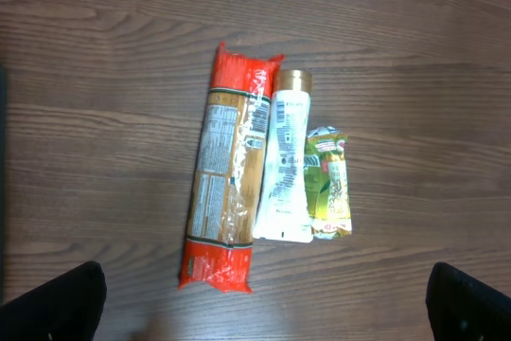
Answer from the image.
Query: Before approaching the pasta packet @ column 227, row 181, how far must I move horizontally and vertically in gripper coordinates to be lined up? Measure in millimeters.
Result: Left 39 millimeters, down 97 millimeters.
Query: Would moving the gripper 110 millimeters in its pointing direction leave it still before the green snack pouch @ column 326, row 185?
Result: Yes.
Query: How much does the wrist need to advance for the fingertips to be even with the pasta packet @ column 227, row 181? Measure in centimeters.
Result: 25 centimeters.
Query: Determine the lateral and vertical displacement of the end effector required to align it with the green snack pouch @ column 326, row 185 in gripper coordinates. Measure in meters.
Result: Right 0.08 meters, down 0.11 meters.
